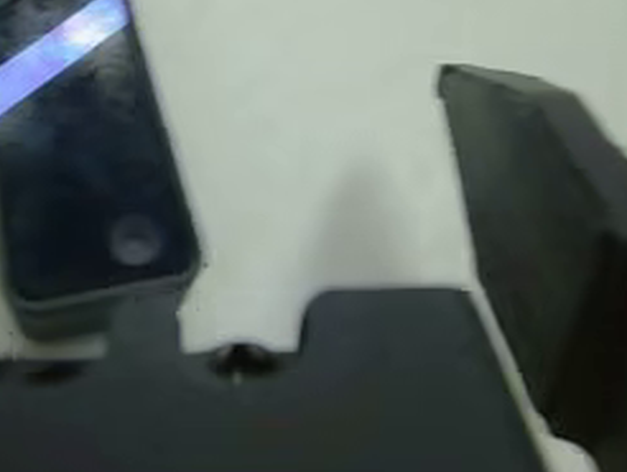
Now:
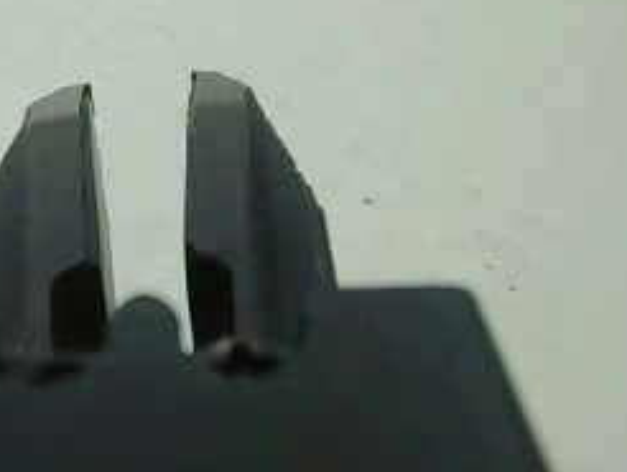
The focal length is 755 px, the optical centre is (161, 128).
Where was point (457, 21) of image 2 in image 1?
out of view
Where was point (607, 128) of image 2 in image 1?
out of view
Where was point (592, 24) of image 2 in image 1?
out of view
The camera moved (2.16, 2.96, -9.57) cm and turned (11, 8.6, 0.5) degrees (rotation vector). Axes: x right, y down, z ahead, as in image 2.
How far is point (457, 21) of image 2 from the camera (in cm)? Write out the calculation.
Match in image 1: out of view, so can't triangulate
Estimated depth ≈ 30.9 cm
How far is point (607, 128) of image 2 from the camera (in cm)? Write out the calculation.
Match in image 1: out of view, so can't triangulate
Estimated depth ≈ 27.8 cm
